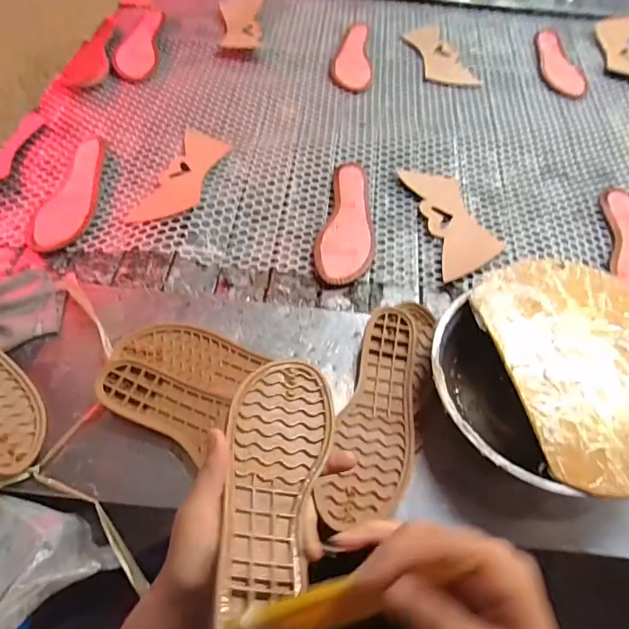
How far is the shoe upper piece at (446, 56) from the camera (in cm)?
90.5
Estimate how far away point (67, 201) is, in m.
0.66
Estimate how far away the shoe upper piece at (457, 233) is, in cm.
66.2
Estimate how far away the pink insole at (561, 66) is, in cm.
91.0
